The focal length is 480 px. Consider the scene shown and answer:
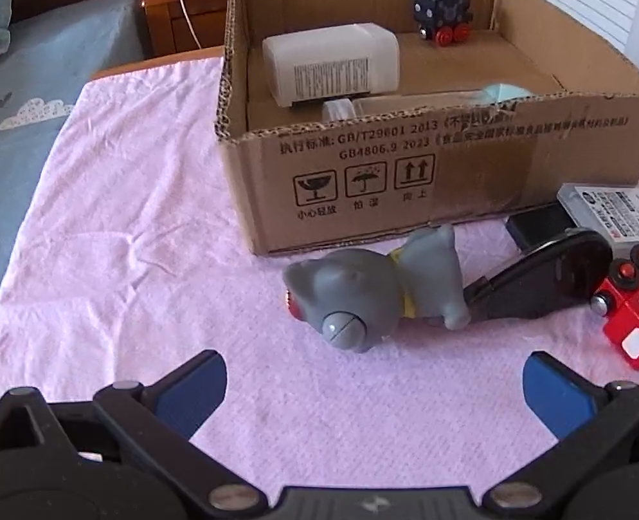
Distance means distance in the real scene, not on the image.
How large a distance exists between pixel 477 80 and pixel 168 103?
24.9 centimetres

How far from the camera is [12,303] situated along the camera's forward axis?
0.241 meters

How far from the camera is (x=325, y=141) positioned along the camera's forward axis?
20.1 cm

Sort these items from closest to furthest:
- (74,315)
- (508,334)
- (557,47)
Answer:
1. (508,334)
2. (74,315)
3. (557,47)

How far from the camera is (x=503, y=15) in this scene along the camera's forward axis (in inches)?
15.16

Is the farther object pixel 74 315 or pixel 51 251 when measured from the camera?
pixel 51 251

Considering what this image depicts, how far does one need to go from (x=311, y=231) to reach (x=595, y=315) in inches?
5.98

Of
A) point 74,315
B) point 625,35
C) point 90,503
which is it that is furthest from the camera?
point 625,35

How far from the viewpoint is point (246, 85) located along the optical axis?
1.119 feet

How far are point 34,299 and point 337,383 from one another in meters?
0.181

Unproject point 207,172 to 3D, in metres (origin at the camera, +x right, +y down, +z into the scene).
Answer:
(-0.074, -0.056, 0.304)

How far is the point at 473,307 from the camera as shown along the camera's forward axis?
0.668ft

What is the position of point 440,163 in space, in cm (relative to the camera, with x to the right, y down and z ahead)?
(5.8, -4.6, 22.2)

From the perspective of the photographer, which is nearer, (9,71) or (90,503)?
(90,503)

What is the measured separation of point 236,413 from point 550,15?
0.356 metres

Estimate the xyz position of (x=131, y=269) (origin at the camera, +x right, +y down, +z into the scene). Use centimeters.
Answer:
(-10.6, 0.6, 25.4)

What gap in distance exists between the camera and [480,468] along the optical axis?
173 mm

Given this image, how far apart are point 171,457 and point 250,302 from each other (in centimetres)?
16.4

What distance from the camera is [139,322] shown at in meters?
0.232

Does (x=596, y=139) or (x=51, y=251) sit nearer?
(x=596, y=139)

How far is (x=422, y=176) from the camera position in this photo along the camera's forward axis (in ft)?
0.741

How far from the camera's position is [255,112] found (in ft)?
1.014

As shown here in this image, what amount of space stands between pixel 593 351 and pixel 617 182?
0.119 meters
